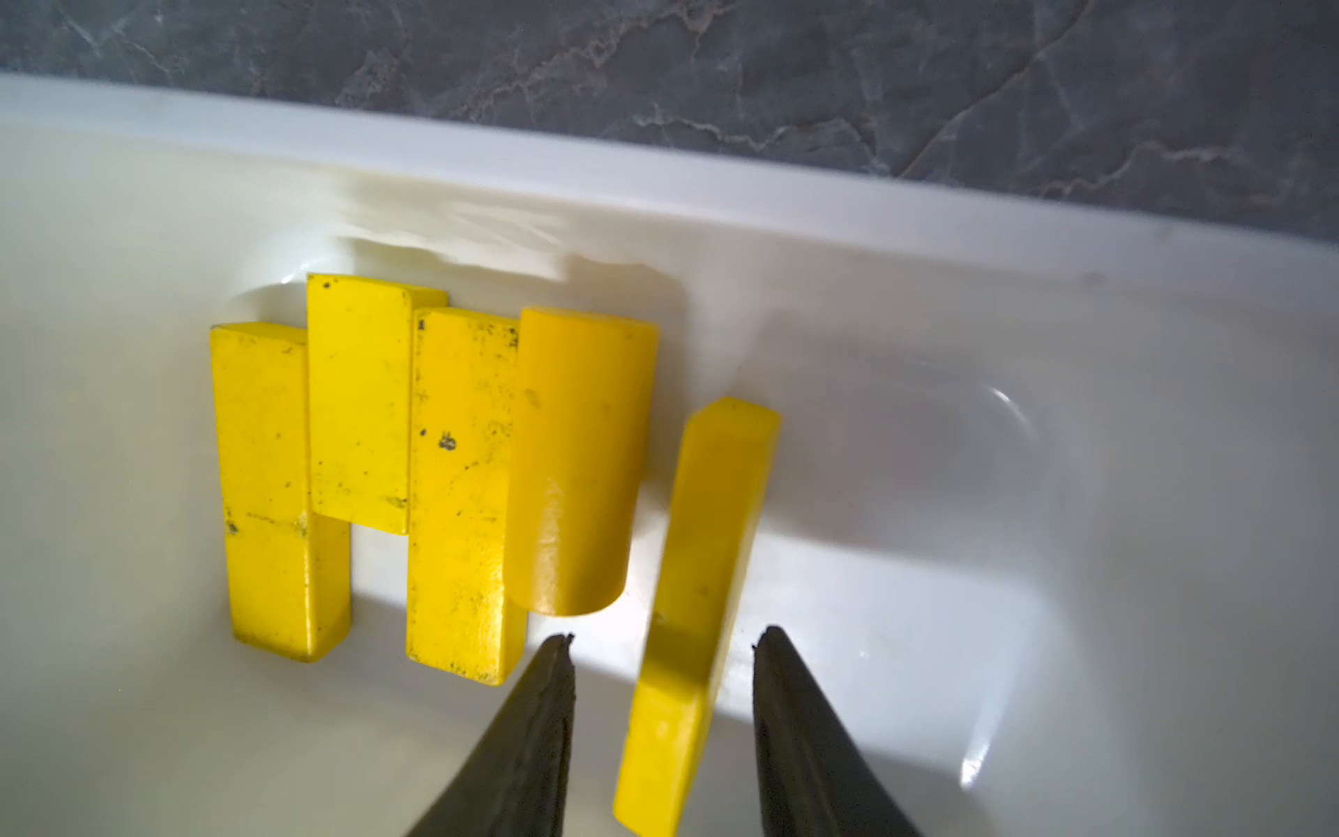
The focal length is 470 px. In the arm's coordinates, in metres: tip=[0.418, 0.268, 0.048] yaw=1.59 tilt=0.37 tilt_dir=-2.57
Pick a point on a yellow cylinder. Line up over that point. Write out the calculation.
Yellow cylinder: pixel (588, 356)
Spot straight below the gripper: (661, 672)
Error right in the picture: about -0.016 m
Error up in the picture: about 0.059 m
Picture right, in the arm's axes = (cos(yaw), sin(yaw)) = (cos(1.59), sin(1.59)) = (-0.019, 1.000)
Picture up, in the arm's axes = (-sin(yaw), cos(yaw)) = (-1.000, -0.019)
Move = error right * picture right + error up * picture up = -0.016 * (-0.019, 1.000) + 0.059 * (-1.000, -0.019) = (-0.059, -0.017) m
Target = tip + move = (0.418, 0.268) + (-0.059, -0.017) = (0.359, 0.251) m
Distance to move = sqrt((-0.059)^2 + (-0.017)^2) = 0.061 m
Already lined up (within 0.02 m)? 0.061 >= 0.02, so no
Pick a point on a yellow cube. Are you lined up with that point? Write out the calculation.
Yellow cube: pixel (467, 629)
Spot straight below the gripper: (661, 672)
Error right in the picture: about -0.055 m
Error up in the picture: about -0.009 m (measured parallel to the ground, though from here the point appears above the landing spot)
Picture right, in the arm's axes = (cos(yaw), sin(yaw)) = (cos(1.59), sin(1.59)) = (-0.019, 1.000)
Picture up, in the arm's axes = (-sin(yaw), cos(yaw)) = (-1.000, -0.019)
Move = error right * picture right + error up * picture up = -0.055 * (-0.019, 1.000) + (-0.009) * (-1.000, -0.019) = (0.010, -0.055) m
Target = tip + move = (0.418, 0.268) + (0.010, -0.055) = (0.428, 0.213) m
Distance to move = sqrt(0.010^2 + (-0.055)^2) = 0.056 m
Lined up (within 0.02 m)? 0.056 >= 0.02, so no
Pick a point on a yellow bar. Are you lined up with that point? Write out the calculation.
Yellow bar: pixel (286, 545)
Spot straight below the gripper: (661, 672)
Error right in the picture: about -0.111 m
Error up in the picture: about 0.007 m
Picture right, in the arm's axes = (cos(yaw), sin(yaw)) = (cos(1.59), sin(1.59)) = (-0.019, 1.000)
Picture up, in the arm's axes = (-sin(yaw), cos(yaw)) = (-1.000, -0.019)
Move = error right * picture right + error up * picture up = -0.111 * (-0.019, 1.000) + 0.007 * (-1.000, -0.019) = (-0.005, -0.111) m
Target = tip + move = (0.418, 0.268) + (-0.005, -0.111) = (0.413, 0.157) m
Distance to move = sqrt((-0.005)^2 + (-0.111)^2) = 0.111 m
Lined up (within 0.02 m)? 0.111 >= 0.02, so no
